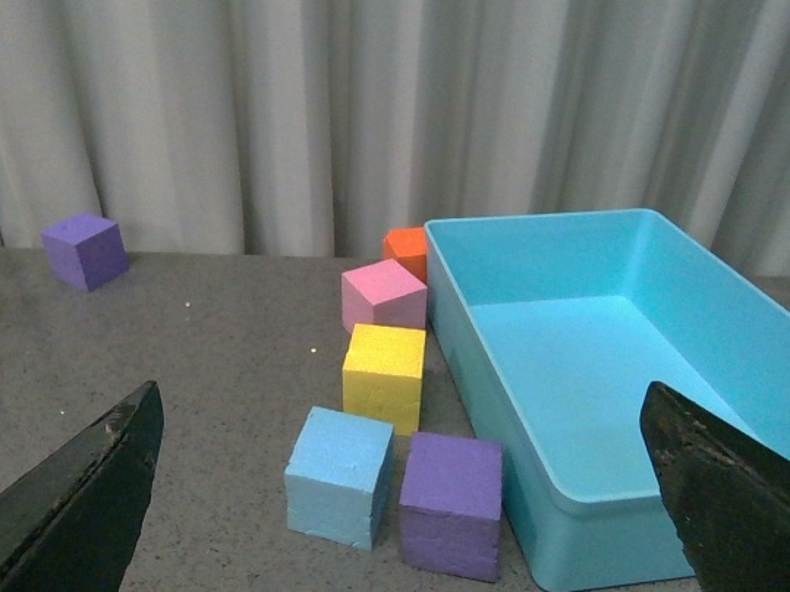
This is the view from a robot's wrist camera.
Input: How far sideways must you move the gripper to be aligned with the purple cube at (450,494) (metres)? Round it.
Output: right by 0.06 m
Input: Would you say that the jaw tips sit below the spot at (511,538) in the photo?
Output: no
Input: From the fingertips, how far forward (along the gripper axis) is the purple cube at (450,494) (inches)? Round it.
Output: approximately 6 in
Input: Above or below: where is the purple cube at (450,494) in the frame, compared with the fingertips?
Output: below
